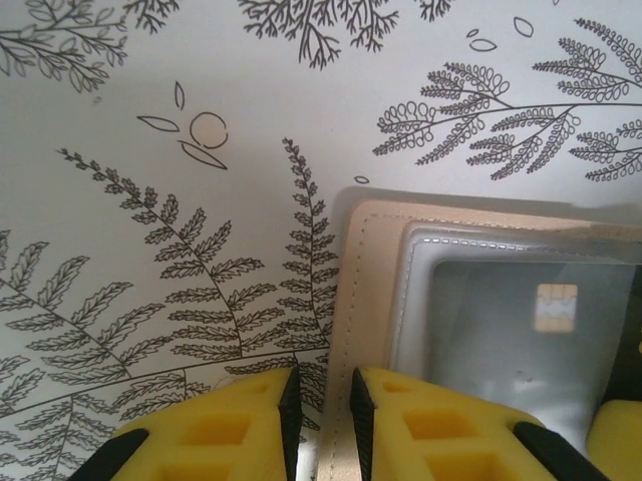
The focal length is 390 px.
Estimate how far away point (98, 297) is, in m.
0.082
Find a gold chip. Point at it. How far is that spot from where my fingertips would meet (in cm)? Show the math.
Where the fingertips would meet: at (331, 384), depth ~ 9.4 cm
Gold chip: at (558, 307), depth ~ 10.0 cm
Forward = object depth - fingertip depth = 10.0 - 9.4 = 0.6 cm
Right of the fingertips ~ 5.8 cm
Down from the fingertips ~ -1.7 cm
Straight-line distance = sqrt(forward**2 + right**2 + down**2) = sqrt(0.6**2 + 5.8**2 + (-1.7)**2) = 6.1 cm
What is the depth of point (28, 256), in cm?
7.8
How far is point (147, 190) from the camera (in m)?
0.079
